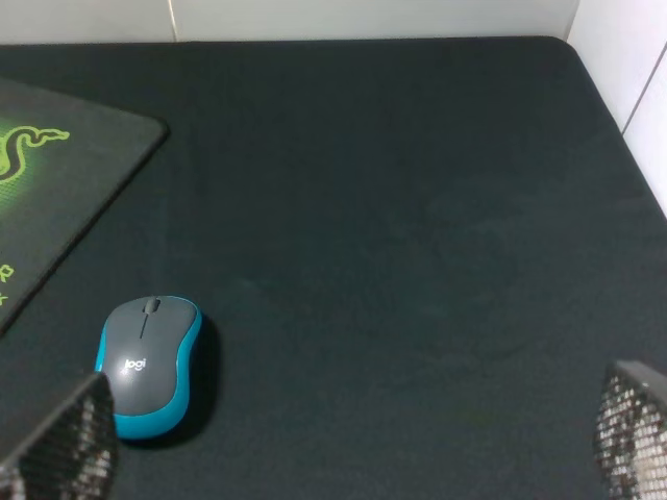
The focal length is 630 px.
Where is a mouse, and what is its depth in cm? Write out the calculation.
Position in the image: (149, 359)
Edges: (131, 440), (157, 296)
Size in the image = sqrt((157 - 131)^2 + (440 - 296)^2) = 146 px
Physical size: about 8.7 cm
Depth = focal length * physical size / size in the image = 630 * 8.7 / 146 = 37.5 cm
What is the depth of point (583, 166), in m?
0.53
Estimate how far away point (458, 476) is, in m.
0.36
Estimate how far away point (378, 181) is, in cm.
51.4
